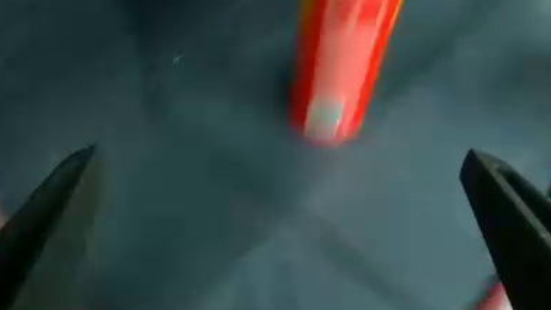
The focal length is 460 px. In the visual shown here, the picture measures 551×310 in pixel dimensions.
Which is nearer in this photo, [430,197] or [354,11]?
[354,11]

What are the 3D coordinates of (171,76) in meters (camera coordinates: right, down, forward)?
(-0.091, -0.067, 0.404)

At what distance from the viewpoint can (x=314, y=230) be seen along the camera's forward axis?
0.342 m

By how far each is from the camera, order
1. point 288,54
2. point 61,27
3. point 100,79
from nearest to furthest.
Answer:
point 61,27, point 100,79, point 288,54

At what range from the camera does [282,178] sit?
0.369m

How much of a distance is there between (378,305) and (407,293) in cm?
2.2

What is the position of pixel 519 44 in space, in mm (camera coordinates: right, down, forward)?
(240, -108, 479)

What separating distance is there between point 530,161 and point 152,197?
11.99 inches

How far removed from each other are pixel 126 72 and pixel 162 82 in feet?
0.146

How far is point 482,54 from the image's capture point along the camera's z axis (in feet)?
1.534

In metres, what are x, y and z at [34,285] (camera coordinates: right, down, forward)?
(-0.043, 0.023, 0.079)

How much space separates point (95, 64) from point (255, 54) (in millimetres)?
169

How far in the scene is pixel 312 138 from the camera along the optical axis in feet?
1.292

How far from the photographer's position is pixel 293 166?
1.233 feet

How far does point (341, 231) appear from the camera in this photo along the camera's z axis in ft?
1.120

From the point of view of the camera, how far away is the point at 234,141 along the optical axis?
38.9 centimetres

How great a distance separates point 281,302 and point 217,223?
0.248ft

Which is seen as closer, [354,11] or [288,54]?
[354,11]

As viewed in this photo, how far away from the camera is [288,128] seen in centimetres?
40.0

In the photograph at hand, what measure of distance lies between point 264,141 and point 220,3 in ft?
0.409

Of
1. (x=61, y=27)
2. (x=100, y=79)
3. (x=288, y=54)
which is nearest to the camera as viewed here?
(x=61, y=27)

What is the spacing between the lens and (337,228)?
1.125 feet

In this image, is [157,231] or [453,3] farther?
[453,3]
